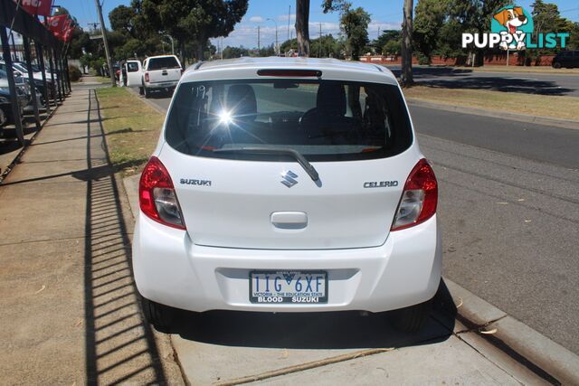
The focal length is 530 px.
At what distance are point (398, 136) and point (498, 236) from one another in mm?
2562

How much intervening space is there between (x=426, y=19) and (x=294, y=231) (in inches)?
2624

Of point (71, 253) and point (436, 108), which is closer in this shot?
point (71, 253)

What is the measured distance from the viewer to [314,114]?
3277 millimetres

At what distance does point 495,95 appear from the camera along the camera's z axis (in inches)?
772

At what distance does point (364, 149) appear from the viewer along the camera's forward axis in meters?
2.95

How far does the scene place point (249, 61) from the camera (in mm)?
3268

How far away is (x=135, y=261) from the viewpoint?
3041 mm

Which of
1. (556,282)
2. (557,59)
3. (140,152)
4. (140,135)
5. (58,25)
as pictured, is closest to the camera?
(556,282)

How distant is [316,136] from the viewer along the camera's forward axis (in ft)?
9.76

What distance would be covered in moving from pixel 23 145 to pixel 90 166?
2523 mm

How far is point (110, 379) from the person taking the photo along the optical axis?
9.49 feet

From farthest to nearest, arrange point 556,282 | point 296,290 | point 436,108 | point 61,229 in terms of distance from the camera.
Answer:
point 436,108
point 61,229
point 556,282
point 296,290

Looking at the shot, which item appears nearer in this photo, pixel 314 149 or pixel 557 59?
pixel 314 149

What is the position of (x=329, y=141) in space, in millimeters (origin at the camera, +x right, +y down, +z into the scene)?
(227, -291, 2965)

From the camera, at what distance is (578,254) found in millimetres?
4617

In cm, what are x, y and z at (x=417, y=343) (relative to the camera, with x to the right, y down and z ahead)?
(80, 94, 329)

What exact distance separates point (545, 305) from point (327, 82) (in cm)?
224

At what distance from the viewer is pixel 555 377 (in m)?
2.94

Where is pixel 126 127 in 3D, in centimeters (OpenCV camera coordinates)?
(-418, -167, 1347)

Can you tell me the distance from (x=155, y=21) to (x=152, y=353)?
54.4 m

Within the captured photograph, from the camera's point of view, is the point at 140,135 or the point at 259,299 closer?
the point at 259,299

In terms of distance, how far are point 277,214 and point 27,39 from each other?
12349 millimetres
